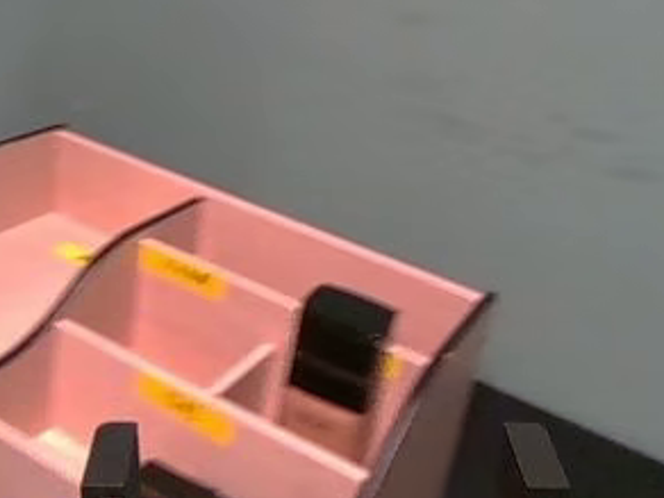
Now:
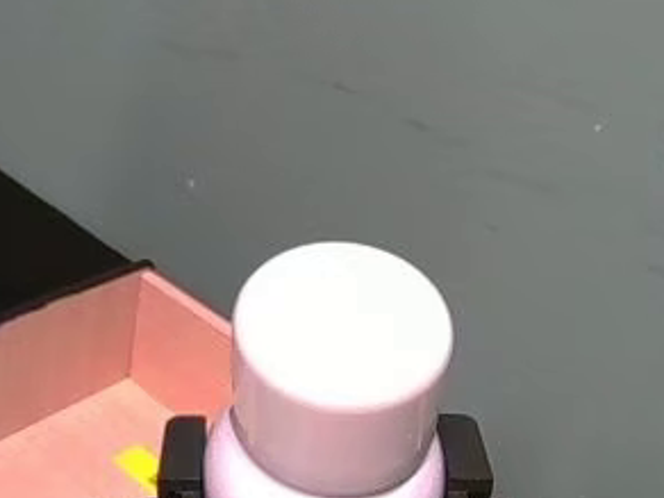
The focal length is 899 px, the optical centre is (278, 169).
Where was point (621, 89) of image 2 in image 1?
out of view
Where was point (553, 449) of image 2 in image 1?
hidden
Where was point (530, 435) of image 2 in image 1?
hidden
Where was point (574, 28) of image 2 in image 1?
out of view
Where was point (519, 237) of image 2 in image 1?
[318, 107]
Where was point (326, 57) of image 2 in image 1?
out of view
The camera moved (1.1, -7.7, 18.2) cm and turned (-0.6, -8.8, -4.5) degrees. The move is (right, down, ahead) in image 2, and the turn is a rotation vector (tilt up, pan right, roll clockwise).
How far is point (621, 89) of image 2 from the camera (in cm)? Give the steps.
Match in image 1: out of view, so can't triangulate
Depth ≈ 38.4 cm
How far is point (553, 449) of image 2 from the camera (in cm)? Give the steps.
Match in image 1: hidden, so can't triangulate
Depth ≈ 44.5 cm
